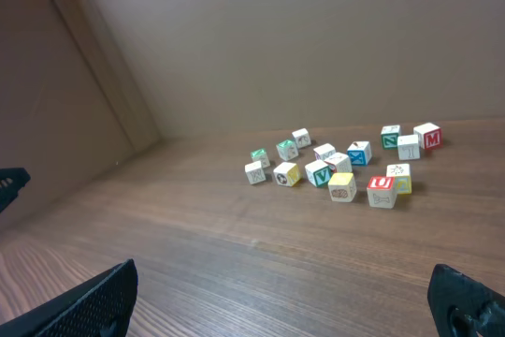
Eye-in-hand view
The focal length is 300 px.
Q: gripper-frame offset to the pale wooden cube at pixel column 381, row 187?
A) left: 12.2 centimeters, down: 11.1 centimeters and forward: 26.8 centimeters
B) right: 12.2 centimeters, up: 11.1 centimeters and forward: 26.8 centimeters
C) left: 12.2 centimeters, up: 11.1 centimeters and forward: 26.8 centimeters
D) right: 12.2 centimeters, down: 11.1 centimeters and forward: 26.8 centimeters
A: D
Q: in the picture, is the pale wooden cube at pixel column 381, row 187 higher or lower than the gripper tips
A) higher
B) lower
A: A
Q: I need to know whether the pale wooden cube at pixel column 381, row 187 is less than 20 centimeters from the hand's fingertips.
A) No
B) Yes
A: A
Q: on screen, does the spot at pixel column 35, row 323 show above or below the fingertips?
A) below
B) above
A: A
